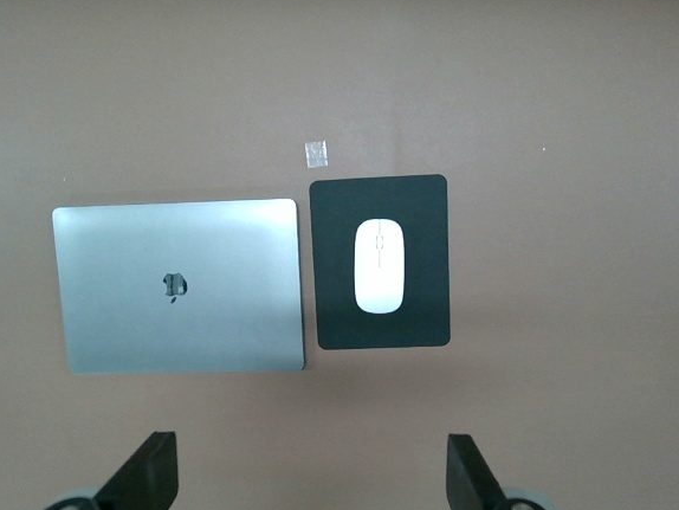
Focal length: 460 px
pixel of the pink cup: Not visible
the spot at pixel (453, 478) z-depth (inches): 5.4
depth at the spot at pixel (201, 147) (inches): 21.9
